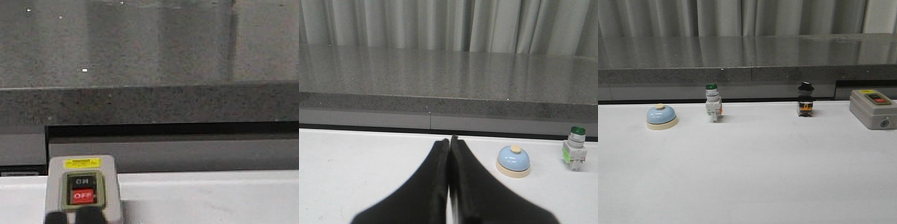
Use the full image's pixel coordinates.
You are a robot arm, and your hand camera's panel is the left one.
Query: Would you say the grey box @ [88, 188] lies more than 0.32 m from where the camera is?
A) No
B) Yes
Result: B) Yes
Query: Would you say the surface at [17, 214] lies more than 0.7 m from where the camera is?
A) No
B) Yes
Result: A) No
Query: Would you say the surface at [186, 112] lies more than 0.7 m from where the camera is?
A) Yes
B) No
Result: B) No
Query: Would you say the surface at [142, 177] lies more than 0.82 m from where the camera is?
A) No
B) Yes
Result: A) No
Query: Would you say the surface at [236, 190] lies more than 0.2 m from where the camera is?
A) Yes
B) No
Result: A) Yes
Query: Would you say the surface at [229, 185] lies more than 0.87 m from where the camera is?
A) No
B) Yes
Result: A) No
